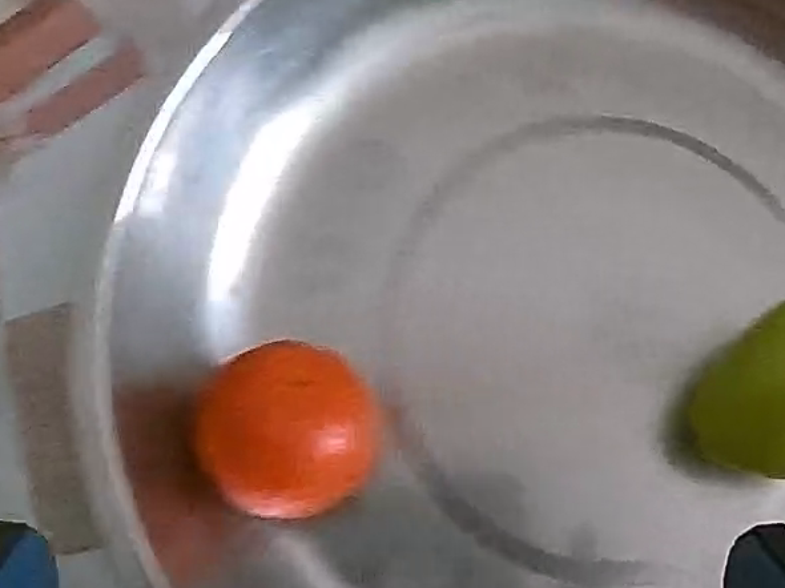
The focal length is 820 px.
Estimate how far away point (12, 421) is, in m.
0.19
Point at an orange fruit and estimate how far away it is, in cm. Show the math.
Pixel: (289, 427)
Edge pixels: (212, 480), (362, 380)
Apparent size = √((362 - 212)² + (480 - 380)²) = 180 px
Physical size ≈ 3.7 cm
Depth = focal length · physical size / apparent size = 820 · 3.7 / 180 = 16.9 cm
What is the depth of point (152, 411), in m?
0.16
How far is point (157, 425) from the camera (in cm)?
16.4
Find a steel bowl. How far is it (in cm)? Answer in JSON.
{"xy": [518, 145], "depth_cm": 20.1}
